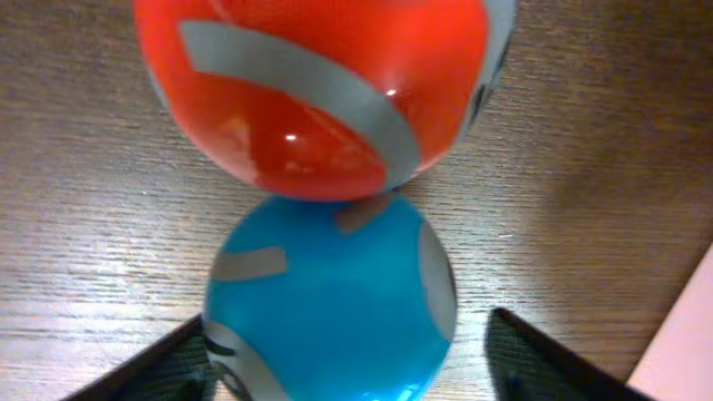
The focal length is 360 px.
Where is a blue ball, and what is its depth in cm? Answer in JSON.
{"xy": [330, 311], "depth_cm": 6.6}
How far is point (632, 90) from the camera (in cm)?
10.1
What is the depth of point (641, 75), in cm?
10.0
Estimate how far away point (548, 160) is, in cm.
11.1
